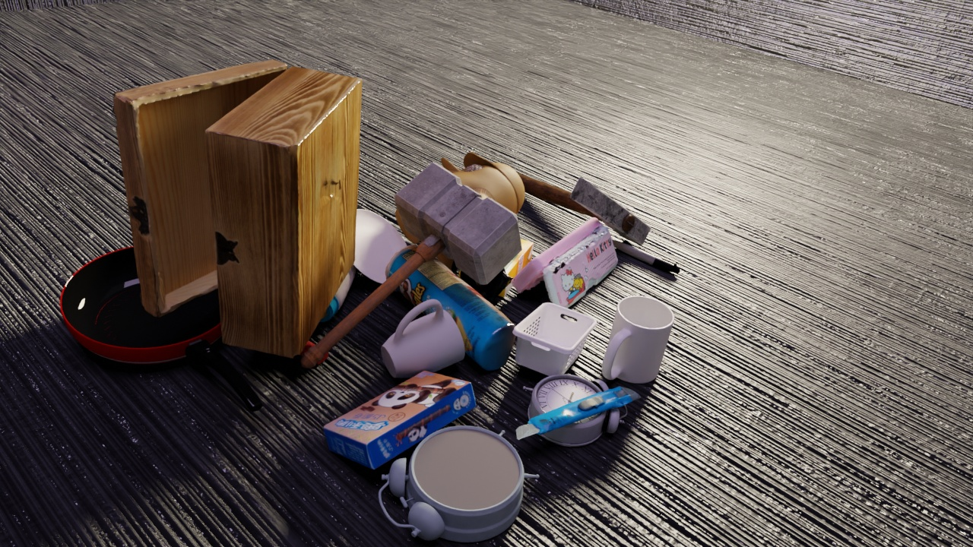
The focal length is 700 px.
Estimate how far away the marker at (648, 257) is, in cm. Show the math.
Opposite edges: (613, 242), (678, 272)
Physical size across the line of sight ~ 12.3 cm
Apparent size = sqrt((678 - 613)**2 + (272 - 242)**2) = 72 px
Depth = focal length * physical size / apparent size = 700 * 12.3 / 72 = 119.6 cm
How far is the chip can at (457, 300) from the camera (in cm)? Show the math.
Opposite edges: (396, 253), (508, 356)
Physical size across the line of sight ~ 21.1 cm
Apparent size = sqrt((508 - 396)**2 + (356 - 253)**2) = 152 px
Depth = focal length * physical size / apparent size = 700 * 21.1 / 152 = 97.2 cm
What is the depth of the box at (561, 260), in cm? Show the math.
Opposite edges: (518, 293), (607, 227)
Physical size across the line of sight ~ 17.4 cm
Apparent size = sqrt((607 - 518)**2 + (293 - 227)**2) = 111 px
Depth = focal length * physical size / apparent size = 700 * 17.4 / 111 = 109.7 cm
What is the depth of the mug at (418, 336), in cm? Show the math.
Opposite edges: (381, 359), (457, 325)
Physical size across the line of sight ~ 10.3 cm
Apparent size = sqrt((457 - 381)**2 + (359 - 325)**2) = 83 px
Depth = focal length * physical size / apparent size = 700 * 10.3 / 83 = 86.9 cm
